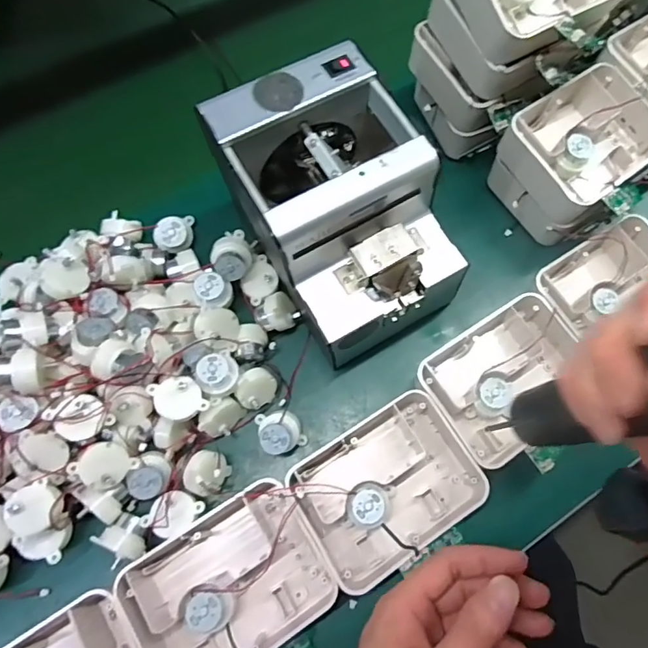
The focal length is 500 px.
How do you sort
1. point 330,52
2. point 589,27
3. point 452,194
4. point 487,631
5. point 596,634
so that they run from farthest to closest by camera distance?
1. point 596,634
2. point 452,194
3. point 589,27
4. point 330,52
5. point 487,631

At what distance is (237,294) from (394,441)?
0.182 metres

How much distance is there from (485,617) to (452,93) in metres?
0.403

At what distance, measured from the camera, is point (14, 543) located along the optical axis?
0.368 meters

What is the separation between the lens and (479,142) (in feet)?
1.514

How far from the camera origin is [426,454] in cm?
39.8

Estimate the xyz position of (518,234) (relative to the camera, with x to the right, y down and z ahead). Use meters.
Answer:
(0.190, -0.087, 0.453)

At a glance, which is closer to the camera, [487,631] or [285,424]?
[487,631]

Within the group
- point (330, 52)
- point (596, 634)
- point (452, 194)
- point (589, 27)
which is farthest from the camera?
point (596, 634)

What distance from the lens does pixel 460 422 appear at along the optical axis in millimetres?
397

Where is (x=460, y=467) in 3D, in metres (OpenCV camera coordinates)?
(0.114, 0.116, 0.393)

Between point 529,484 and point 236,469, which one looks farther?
point 236,469

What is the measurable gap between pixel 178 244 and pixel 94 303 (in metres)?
0.086

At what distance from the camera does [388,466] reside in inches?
15.85

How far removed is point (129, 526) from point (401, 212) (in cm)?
31.0

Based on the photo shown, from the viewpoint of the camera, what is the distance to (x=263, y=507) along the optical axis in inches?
15.56

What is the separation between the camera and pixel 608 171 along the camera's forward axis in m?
0.421

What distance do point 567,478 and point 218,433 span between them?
0.912 feet

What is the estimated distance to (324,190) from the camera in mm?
322

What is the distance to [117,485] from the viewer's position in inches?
15.69

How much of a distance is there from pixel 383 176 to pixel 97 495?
31.1 cm

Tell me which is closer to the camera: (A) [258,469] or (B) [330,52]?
(B) [330,52]

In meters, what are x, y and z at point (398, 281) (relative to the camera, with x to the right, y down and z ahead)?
(0.059, -0.032, 0.366)
